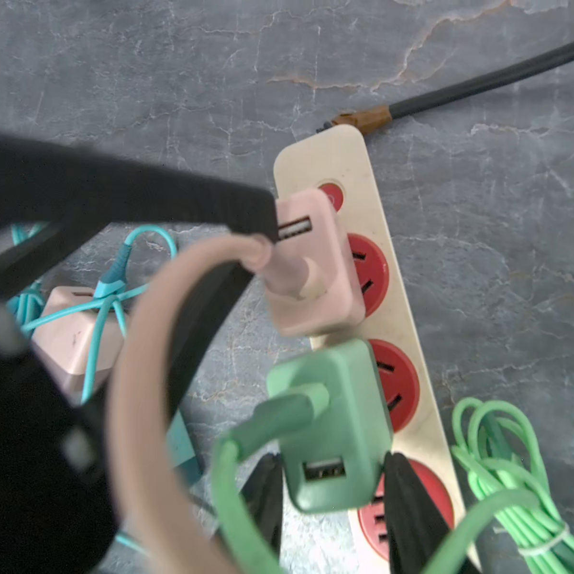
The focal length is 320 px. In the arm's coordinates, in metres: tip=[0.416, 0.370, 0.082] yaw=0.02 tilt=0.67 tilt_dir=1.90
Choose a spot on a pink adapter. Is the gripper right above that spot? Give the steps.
Pink adapter: at (327, 307)
Spot straight below the gripper: (333, 468)
Offset right in the picture ≈ 0.001 m
Offset up in the picture ≈ 0.044 m
Picture right, in the arm's axes = (cos(yaw), sin(yaw)) = (cos(0.02), sin(0.02)) = (1.000, 0.020)
Picture up, in the arm's axes = (-sin(yaw), cos(yaw)) = (-0.020, 1.000)
Move = offset right × picture right + offset up × picture up = 0.001 × (1.000, 0.020) + 0.044 × (-0.020, 1.000) = (0.000, 0.044) m
New position = tip + move = (0.416, 0.370) + (0.000, 0.044) = (0.416, 0.414) m
Distance to move = √(0.000² + 0.044²) = 0.044 m
Lined up (within 0.02 m)? 0.044 ≥ 0.02, so no
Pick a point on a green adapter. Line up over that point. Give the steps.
Green adapter: at (333, 455)
Spot straight below the gripper: (333, 468)
Offset right in the picture ≈ 0.003 m
Offset up in the picture ≈ 0.007 m
Picture right, in the arm's axes = (cos(yaw), sin(yaw)) = (cos(0.02), sin(0.02)) = (1.000, 0.020)
Picture up, in the arm's axes = (-sin(yaw), cos(yaw)) = (-0.020, 1.000)
Move = offset right × picture right + offset up × picture up = 0.003 × (1.000, 0.020) + 0.007 × (-0.020, 1.000) = (0.003, 0.007) m
New position = tip + move = (0.416, 0.370) + (0.003, 0.007) = (0.419, 0.377) m
Distance to move = √(0.003² + 0.007²) = 0.008 m
Lined up already (within 0.02 m)? 0.008 < 0.02, so yes
